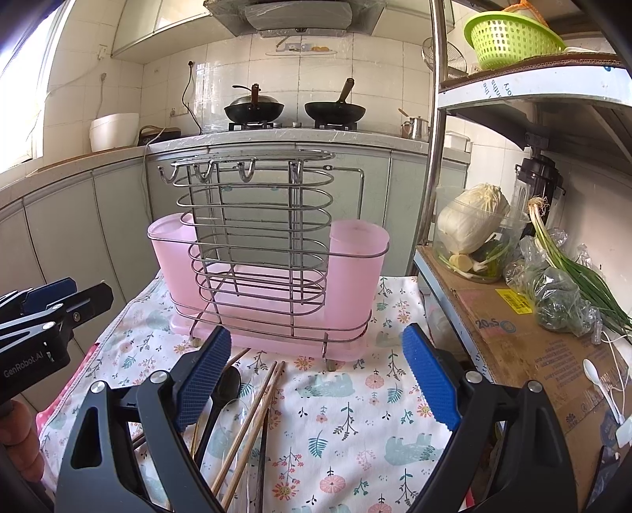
How far away from the viewer does the spot at pixel [444, 272] sit, in centimeters? Number only.
45.0
How far away from the viewer does the spot at pixel [459, 324] sit, in centimeters? Number only.
34.3
How far away from the viewer does the spot at pixel [384, 442] sit, in centimeters? Number only.
18.9
How far away from the viewer does the spot at pixel [192, 73] sit, in centimeters? Number only.
116.6
How far away from the viewer does the spot at pixel [200, 381] sit, in centimeters? Number only.
7.8
